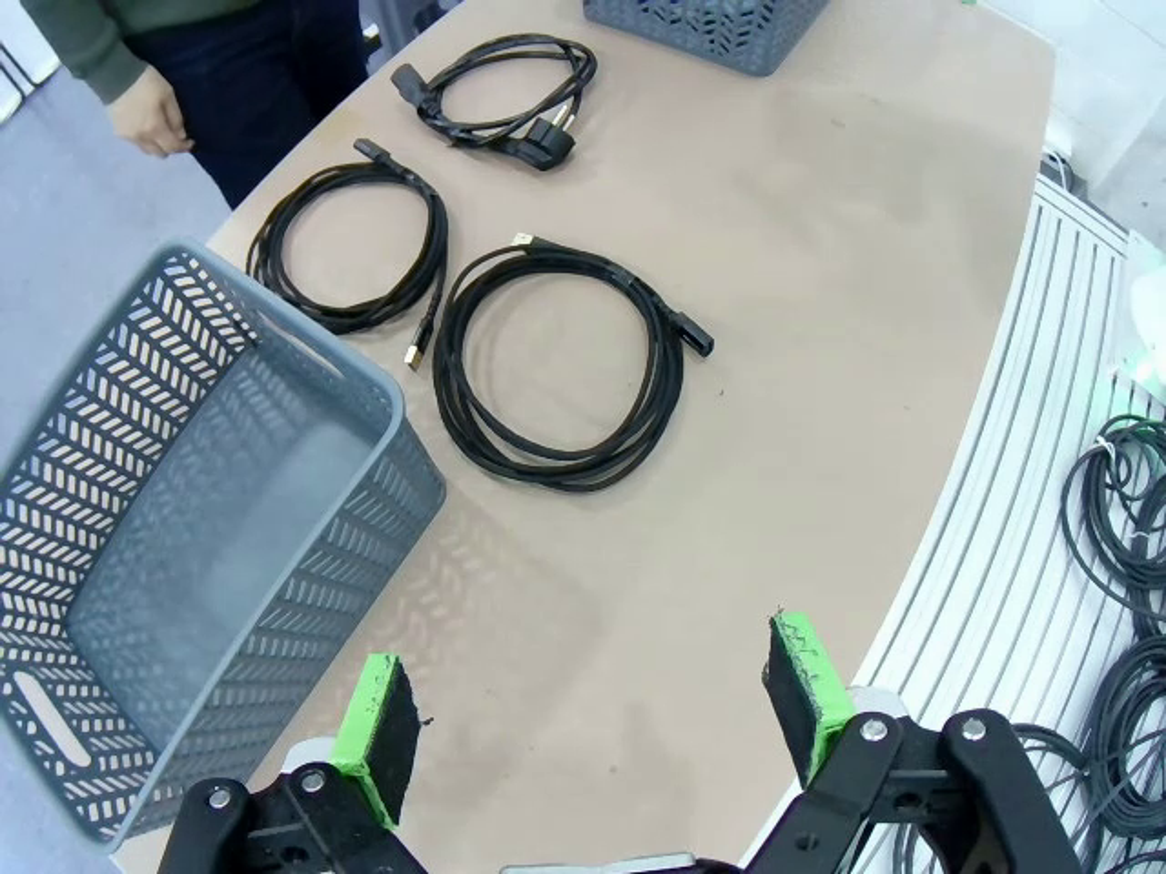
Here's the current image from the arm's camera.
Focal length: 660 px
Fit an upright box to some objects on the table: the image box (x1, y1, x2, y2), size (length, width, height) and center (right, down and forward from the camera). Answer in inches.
black power cord: [434, 235, 714, 492]; [7.0, 6.6, 0.6]; [-0.7, -1.9, 16.8] in
black power cord: [392, 33, 598, 171]; [7.0, 6.0, 1.4]; [-2.5, -11.8, 19.9] in

